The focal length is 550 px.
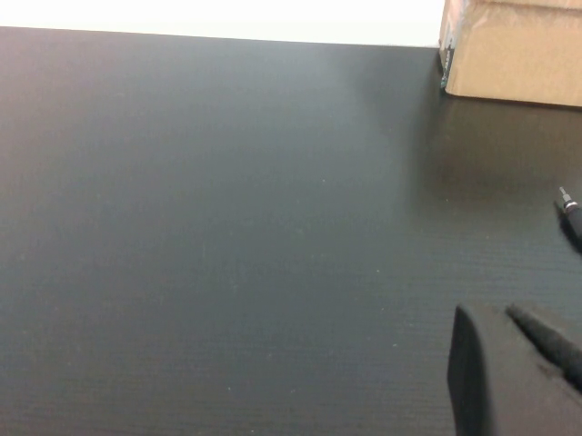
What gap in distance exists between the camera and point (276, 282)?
0.320 meters

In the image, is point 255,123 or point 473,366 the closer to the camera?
point 473,366

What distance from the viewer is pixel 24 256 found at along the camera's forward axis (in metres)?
0.331

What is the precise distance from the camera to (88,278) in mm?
319

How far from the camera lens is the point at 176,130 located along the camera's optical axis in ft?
1.452

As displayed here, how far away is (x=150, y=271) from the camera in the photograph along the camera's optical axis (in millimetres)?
324

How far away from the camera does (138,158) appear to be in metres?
0.411

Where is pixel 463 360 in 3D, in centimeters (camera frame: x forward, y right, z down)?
(10.6, 3.4, 2.5)

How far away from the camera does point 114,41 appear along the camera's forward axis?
0.566 meters

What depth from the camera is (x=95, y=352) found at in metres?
0.281

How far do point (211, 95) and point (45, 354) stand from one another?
28.1 centimetres

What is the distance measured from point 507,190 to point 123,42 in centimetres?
40.2

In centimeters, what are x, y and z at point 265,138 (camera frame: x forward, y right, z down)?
(43.7, -1.8, -7.3)

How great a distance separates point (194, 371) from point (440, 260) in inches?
6.39

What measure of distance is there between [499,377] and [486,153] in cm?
37.5

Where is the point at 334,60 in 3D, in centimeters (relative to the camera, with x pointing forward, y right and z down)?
(54.9, 4.6, -16.9)

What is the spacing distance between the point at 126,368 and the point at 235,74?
32.7 centimetres

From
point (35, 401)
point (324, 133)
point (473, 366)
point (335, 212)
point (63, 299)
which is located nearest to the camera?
point (473, 366)

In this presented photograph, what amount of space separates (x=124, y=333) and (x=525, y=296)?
0.733 ft

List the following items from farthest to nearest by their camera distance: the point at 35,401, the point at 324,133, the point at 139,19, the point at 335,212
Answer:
the point at 139,19
the point at 324,133
the point at 335,212
the point at 35,401

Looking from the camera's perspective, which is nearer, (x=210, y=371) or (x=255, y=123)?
(x=210, y=371)

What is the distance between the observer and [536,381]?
0.269 ft
